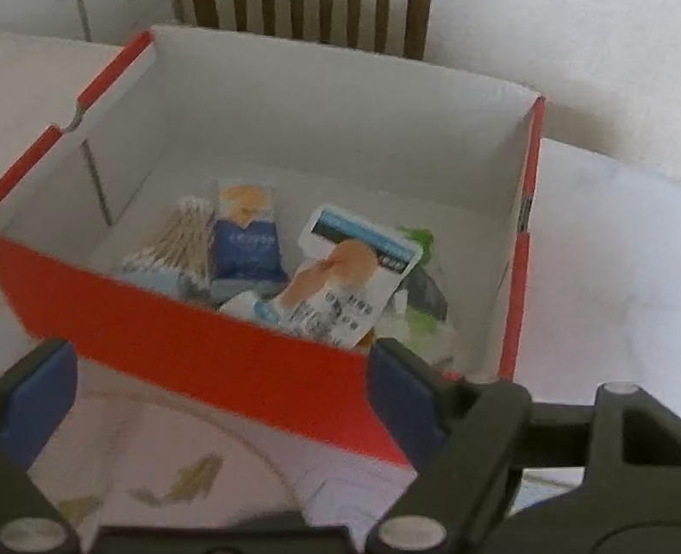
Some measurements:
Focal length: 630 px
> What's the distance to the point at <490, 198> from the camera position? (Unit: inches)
17.8in
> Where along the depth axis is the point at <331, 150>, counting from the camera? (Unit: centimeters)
46.3cm
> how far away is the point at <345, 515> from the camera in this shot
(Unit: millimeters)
325mm
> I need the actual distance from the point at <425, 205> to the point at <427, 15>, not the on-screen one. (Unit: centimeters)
71.1cm
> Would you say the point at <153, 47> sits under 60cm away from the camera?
Yes
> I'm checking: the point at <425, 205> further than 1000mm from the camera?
No
